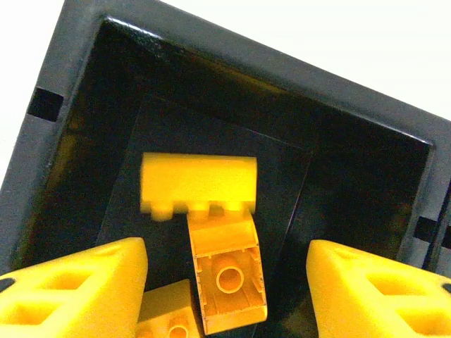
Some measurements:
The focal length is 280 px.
Question: Project the fingertip-to-yellow bricks at pixel (227, 271) vector onto the approach axis: how long is it in inches?
Answer: 0.9

Question: Sideways and up-down adjustment to point the claw at the yellow bricks at pixel (227, 271) in inches? Count left and down as positive.
Answer: [0.0, 1.4]

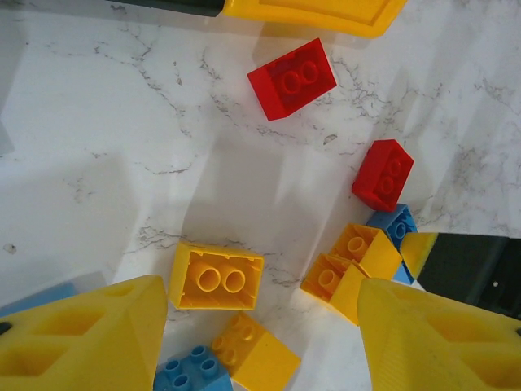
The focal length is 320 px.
Question: Project the fingertip-to-yellow brick at pixel (216, 277) vector onto the approach axis: how long is it in inches?
Answer: 2.4

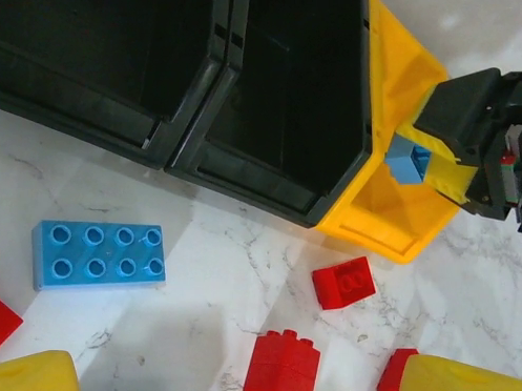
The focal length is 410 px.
Question: Project the fingertip-to-blue brick vector onto the approach axis: how long is it in inches?
Answer: 4.2

